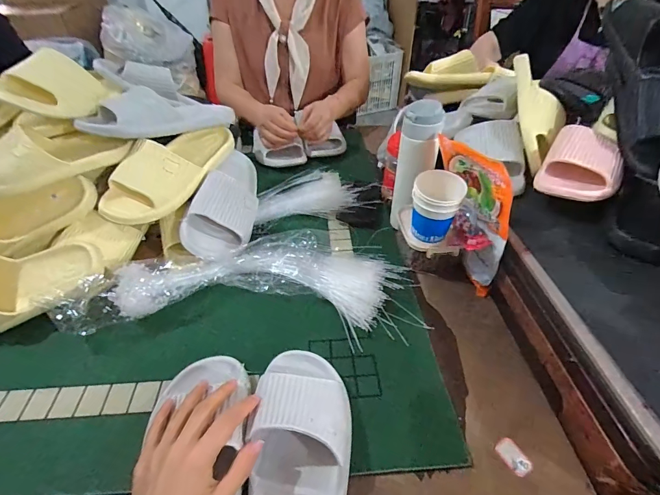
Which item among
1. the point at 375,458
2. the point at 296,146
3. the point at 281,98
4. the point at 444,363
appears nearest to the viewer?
the point at 375,458

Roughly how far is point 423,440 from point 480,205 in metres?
0.328

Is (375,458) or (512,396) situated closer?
(375,458)

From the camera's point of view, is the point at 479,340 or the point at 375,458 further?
the point at 479,340

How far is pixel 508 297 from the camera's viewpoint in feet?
1.795

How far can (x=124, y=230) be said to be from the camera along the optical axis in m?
0.579

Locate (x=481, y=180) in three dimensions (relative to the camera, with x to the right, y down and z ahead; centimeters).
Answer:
(21.2, -9.3, 51.2)

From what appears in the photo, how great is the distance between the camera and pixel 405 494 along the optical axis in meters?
0.371

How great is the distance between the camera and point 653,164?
514mm

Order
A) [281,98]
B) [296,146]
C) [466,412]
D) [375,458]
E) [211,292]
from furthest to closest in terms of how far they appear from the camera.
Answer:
[281,98] → [296,146] → [211,292] → [466,412] → [375,458]

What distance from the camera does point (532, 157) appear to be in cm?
59.1

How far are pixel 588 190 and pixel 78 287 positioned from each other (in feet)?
2.376

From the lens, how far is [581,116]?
0.613 metres

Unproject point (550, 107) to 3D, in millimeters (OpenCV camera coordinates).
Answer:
(359, -228, 601)

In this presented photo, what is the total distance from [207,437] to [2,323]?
0.401 metres

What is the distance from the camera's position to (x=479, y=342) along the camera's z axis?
1.683 feet

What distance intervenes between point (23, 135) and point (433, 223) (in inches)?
23.70

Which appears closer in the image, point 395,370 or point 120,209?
point 395,370

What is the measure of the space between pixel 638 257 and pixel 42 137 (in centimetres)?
85.7

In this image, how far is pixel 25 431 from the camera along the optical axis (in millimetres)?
441

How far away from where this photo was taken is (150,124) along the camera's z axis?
1.992ft

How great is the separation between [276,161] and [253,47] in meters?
0.389

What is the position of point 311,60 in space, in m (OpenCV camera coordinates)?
(-0.052, -0.537, 1.061)
